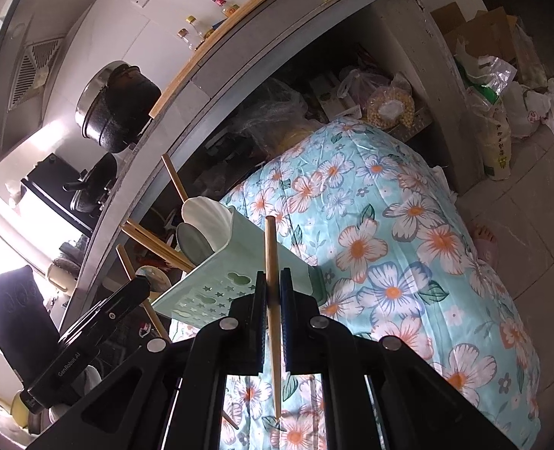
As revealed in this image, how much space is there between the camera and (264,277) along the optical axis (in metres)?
0.119

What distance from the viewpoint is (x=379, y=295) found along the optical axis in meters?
0.213

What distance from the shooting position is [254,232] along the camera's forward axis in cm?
23.3

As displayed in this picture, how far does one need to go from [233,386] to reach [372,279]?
236 mm

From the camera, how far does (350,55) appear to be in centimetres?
66.3

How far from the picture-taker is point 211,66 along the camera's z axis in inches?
13.33

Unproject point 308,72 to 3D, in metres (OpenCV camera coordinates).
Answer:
(0.121, -0.574, 0.750)

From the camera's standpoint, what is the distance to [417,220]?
22.2 centimetres

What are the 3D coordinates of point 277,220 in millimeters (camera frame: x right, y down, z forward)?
(1, -7, 392)

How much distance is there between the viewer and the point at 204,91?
1.214 ft

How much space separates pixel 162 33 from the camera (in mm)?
640

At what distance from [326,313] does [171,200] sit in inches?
47.69

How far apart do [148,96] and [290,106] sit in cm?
43.4

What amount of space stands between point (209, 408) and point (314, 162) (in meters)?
0.395

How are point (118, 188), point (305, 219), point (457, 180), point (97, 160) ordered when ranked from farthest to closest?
1. point (97, 160)
2. point (457, 180)
3. point (118, 188)
4. point (305, 219)

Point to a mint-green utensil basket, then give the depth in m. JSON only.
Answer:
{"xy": [235, 266], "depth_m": 0.211}

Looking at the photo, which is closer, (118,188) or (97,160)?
(118,188)

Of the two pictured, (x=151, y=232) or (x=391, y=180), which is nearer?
(x=391, y=180)
